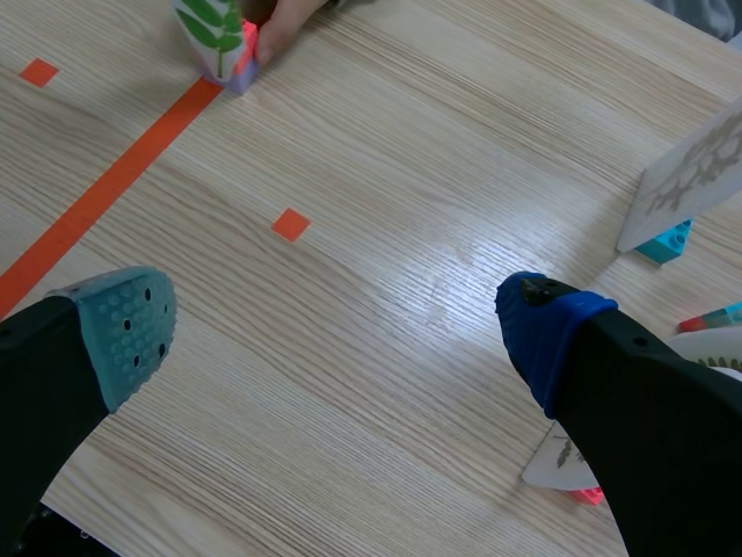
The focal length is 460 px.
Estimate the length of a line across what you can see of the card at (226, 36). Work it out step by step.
Physical size ≈ 4.5 cm
Edge pixels: (196, 51), (254, 23)
Size in pixels = √((254 − 196)² + (51 − 23)²) = 64 px
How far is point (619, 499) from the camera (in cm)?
8.1
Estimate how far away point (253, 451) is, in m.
0.26
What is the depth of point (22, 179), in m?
0.30
